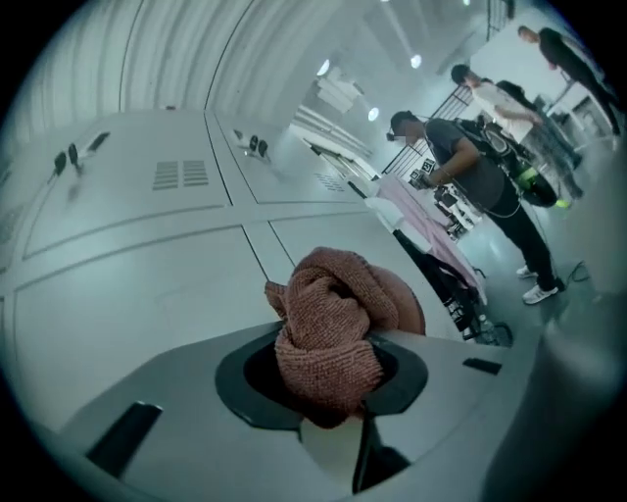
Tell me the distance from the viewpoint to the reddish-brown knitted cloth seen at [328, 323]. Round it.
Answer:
Approximately 3 inches
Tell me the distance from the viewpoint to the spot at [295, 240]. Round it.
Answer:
Approximately 7 inches
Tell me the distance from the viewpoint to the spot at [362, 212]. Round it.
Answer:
Approximately 13 inches
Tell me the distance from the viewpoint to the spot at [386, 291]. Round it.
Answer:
Approximately 4 inches
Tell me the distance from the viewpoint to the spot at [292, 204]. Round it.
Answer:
Approximately 8 inches
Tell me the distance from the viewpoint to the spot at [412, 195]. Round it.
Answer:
Approximately 31 inches
